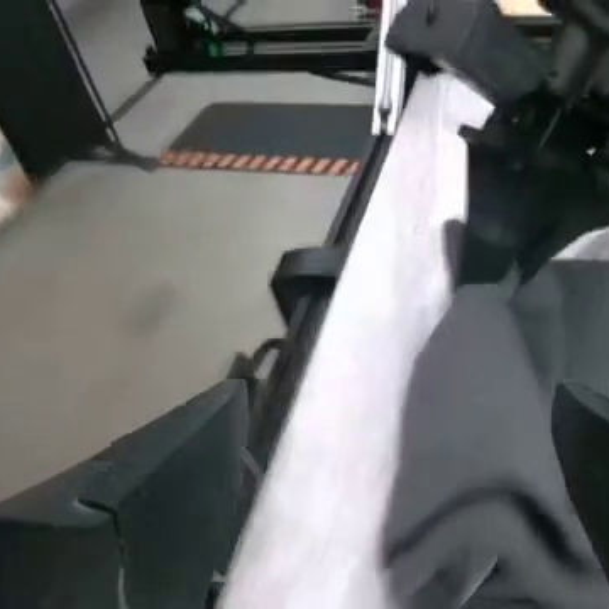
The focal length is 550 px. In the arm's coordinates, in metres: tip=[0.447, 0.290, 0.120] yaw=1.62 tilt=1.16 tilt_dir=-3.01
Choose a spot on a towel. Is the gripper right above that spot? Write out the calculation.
Towel: pixel (486, 430)
Going straight down, the gripper lands at: (442, 597)
Offset right in the image ~ 0.026 m
Offset up in the image ~ 0.065 m
Image right, in the arm's axes = (cos(yaw), sin(yaw)) = (cos(1.62), sin(1.62)) = (-0.049, 0.999)
Image up, in the arm's axes = (-sin(yaw), cos(yaw)) = (-0.999, -0.049)
Move = offset right * image right + offset up * image up = 0.026 * (-0.049, 0.999) + 0.065 * (-0.999, -0.049) = (-0.066, 0.023) m
Goal = tip + move = (0.447, 0.290) + (-0.066, 0.023) = (0.381, 0.313) m
Distance to move = sqrt((-0.066)**2 + 0.023**2) = 0.070 m
Lined up (within 0.02 m)? 0.070 >= 0.02, so no
